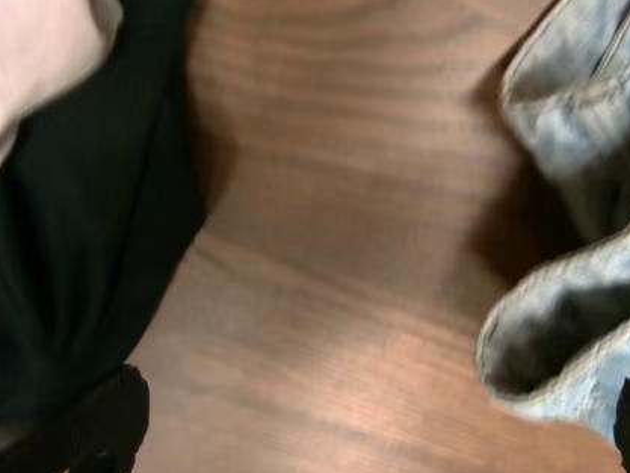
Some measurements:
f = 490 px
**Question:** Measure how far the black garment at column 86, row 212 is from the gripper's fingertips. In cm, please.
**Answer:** 14.1

